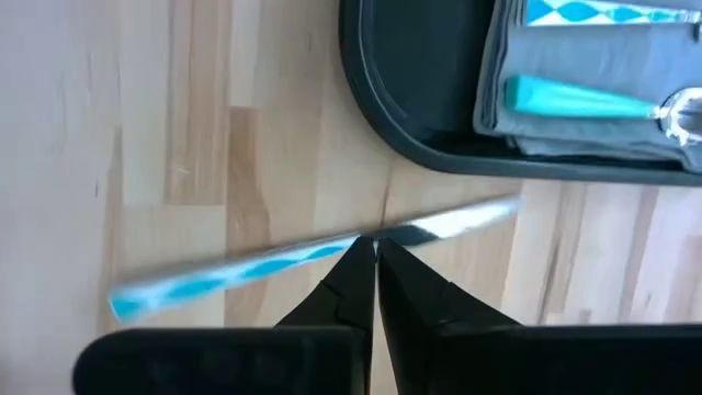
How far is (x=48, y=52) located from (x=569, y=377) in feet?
0.69

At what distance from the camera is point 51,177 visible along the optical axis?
16.7 centimetres

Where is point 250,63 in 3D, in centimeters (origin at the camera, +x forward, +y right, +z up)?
(18.0, -5.0, 6.7)

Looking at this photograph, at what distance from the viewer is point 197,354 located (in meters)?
0.04

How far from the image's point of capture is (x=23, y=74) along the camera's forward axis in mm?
155

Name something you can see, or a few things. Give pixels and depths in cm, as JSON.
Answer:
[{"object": "knife", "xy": [219, 275], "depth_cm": 19.1}]

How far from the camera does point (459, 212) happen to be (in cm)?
22.4

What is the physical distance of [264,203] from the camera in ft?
0.64

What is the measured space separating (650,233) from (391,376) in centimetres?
23.2

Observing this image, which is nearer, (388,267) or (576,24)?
(388,267)

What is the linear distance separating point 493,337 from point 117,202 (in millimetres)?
192

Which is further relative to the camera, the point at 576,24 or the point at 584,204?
the point at 584,204

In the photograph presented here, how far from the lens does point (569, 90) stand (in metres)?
0.21

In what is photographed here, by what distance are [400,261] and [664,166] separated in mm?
268

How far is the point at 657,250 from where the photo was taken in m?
0.29

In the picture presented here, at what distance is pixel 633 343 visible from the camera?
35 millimetres

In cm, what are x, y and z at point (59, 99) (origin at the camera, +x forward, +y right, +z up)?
(16.1, -13.1, 4.4)

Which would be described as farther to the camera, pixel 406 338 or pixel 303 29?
pixel 303 29
